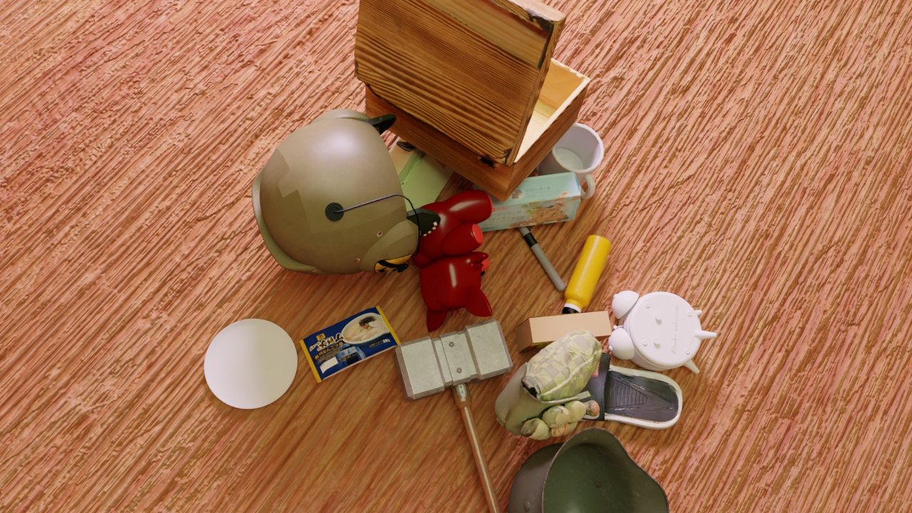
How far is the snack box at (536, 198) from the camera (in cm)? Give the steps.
Endpoints: (479, 223), (577, 209)
Actual size ≈ 16.4 cm
Size in the image = √((577 - 479)² + (223 - 209)²) = 99 px
Focal length ≈ 650 px
Distance = focal length · actual size / size in the image = 650 · 16.4 / 99 = 107.7 cm
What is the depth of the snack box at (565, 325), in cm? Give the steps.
Endpoints: (515, 335), (609, 323)
Actual size ≈ 15.0 cm
Size in the image = √((609 - 515)² + (335 - 323)²) = 95 px
Distance = focal length · actual size / size in the image = 650 · 15.0 / 95 = 102.6 cm
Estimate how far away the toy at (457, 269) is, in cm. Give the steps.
Endpoints: (436, 201), (435, 330)
Actual size ≈ 19.8 cm
Size in the image = √((436 - 435)² + (330 - 201)²) = 129 px
Distance = focal length · actual size / size in the image = 650 · 19.8 / 129 = 99.8 cm
